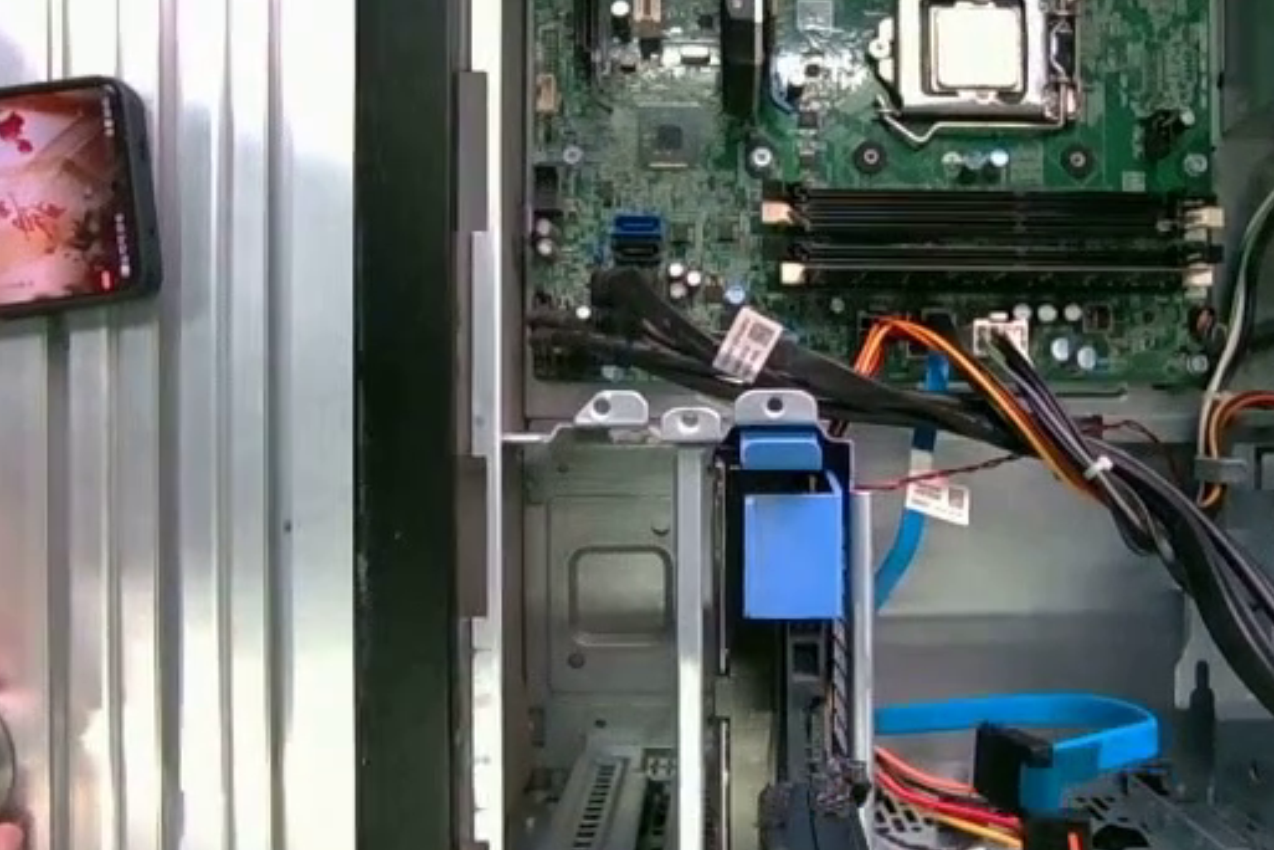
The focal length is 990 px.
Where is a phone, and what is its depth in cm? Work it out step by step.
Pixel: (43, 195)
Opposite edges: (35, 83), (61, 310)
Span in pixels = sqrt((61 - 35)^2 + (310 - 83)^2) = 228 px
Actual span: about 8.0 cm
Depth = focal length * actual span / span in pixels = 990 * 8.0 / 228 = 34.7 cm
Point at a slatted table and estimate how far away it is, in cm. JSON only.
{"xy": [227, 580], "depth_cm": 35.7}
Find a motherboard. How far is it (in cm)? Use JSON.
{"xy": [949, 132], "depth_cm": 34.8}
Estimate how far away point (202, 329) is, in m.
0.356
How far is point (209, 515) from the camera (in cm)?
35.7
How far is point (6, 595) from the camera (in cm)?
35.4
